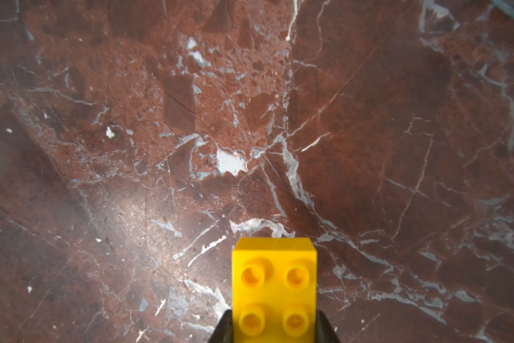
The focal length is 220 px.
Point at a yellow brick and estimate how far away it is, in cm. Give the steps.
Pixel: (273, 264)
Opposite edges: (232, 312), (315, 312)
Size in the image = 315 − 232 = 83 px
Real size ≈ 3.1 cm
Depth = focal length × real size / size in the image = 220 × 3.1 / 83 = 8.2 cm
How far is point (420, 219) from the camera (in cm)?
14.0
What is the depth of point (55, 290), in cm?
14.7
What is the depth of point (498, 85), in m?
0.13
